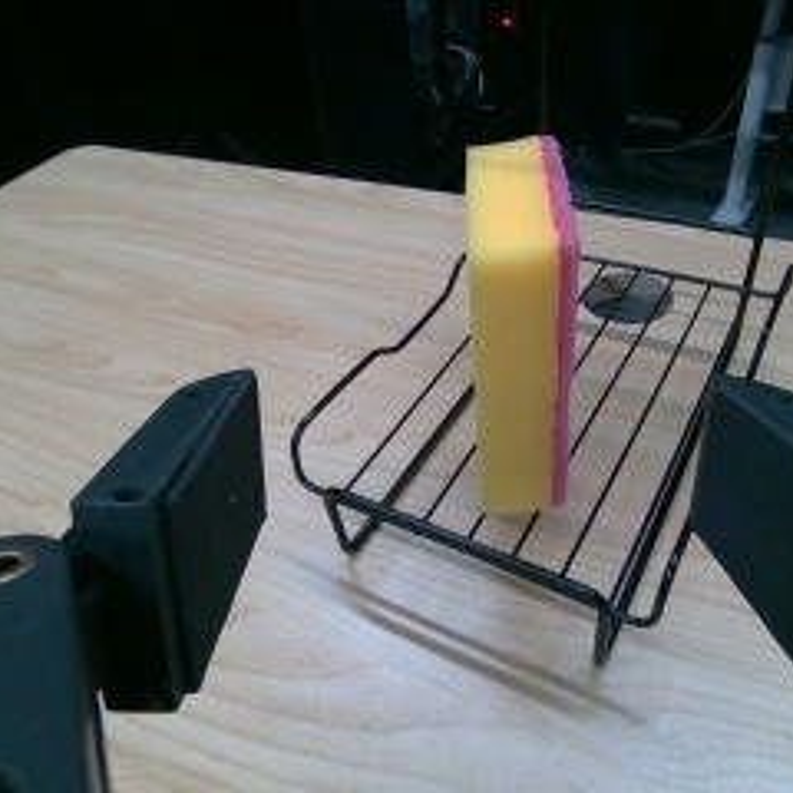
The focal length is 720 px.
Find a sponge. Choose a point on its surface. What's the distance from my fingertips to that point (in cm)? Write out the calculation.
Where the fingertips would meet: pixel (478, 438), depth ~ 11.2 cm
Sponge: pixel (523, 232), depth ~ 19.1 cm
Ahead = object depth - fingertip depth = 19.1 - 11.2 = 7.9 cm
Right of the fingertips ~ 1.8 cm
Down from the fingertips ~ -5.0 cm
Distance = sqrt(ahead**2 + right**2 + down**2) = sqrt(7.9**2 + 1.8**2 + (-5.0)**2) = 9.5 cm
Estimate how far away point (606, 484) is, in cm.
30.8
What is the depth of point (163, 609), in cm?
6.8
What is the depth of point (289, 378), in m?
0.39
